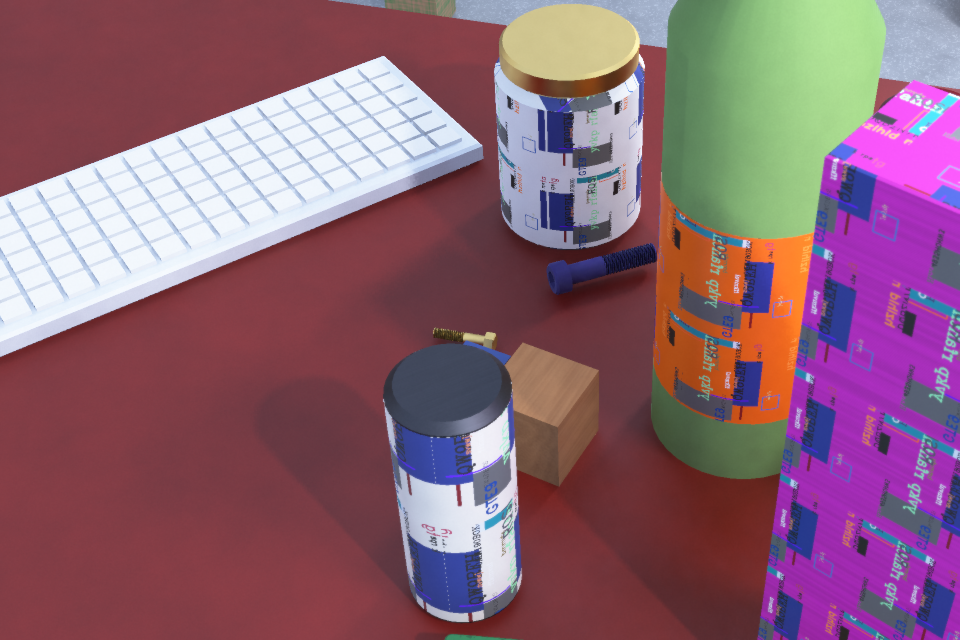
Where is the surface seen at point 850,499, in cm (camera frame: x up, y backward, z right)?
(-6.3, -50.2, 13.1)

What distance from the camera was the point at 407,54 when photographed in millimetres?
1013

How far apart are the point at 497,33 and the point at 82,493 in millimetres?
474

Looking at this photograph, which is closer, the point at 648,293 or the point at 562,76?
the point at 562,76

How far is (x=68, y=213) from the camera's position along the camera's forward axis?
2.864 ft

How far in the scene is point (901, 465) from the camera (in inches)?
18.69

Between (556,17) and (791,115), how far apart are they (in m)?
0.273

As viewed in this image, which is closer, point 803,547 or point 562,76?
point 803,547

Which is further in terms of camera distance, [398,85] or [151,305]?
[398,85]

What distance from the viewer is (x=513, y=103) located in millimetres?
785

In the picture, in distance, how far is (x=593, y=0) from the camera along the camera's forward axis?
2618mm

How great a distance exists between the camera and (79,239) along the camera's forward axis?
0.850 m

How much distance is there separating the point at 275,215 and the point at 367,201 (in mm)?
58

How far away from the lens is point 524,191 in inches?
32.34

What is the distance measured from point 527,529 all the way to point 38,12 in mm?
628

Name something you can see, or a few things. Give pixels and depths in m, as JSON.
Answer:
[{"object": "can", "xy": [456, 479], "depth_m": 0.582}, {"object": "keyboard", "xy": [215, 195], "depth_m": 0.877}]

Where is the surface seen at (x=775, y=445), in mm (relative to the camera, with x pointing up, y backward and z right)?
(-61, -695, 144)

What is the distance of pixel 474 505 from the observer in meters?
0.596
